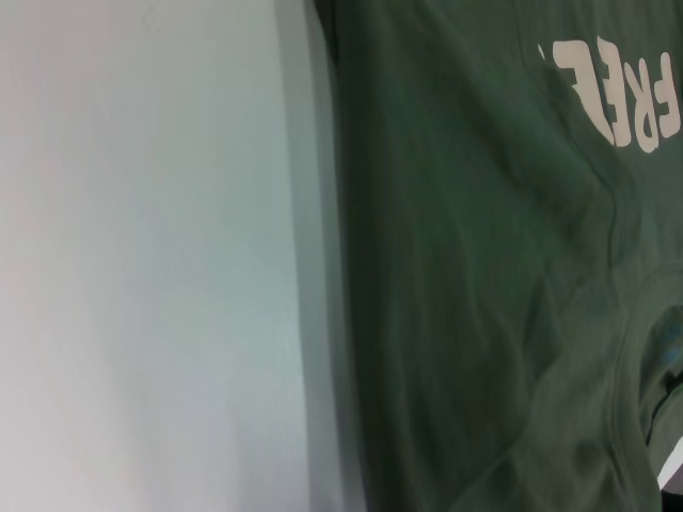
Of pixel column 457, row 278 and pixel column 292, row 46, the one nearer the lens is pixel column 292, row 46.
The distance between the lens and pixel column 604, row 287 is 0.29 m.
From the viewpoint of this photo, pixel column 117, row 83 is 0.14 m away.
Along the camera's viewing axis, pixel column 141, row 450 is 0.14 m out.
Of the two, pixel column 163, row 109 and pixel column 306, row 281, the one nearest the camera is pixel column 163, row 109.
